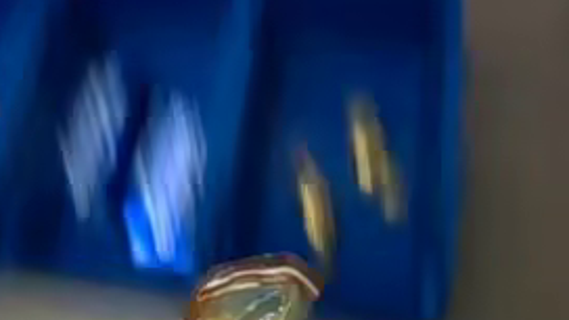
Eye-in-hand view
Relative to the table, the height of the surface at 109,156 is 2.6 centimeters.
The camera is 34.2 centimeters above the table.
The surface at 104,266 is 2.6 centimeters above the table.
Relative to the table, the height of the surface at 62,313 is 0.0 centimeters.
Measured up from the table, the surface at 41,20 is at 8.2 centimeters.
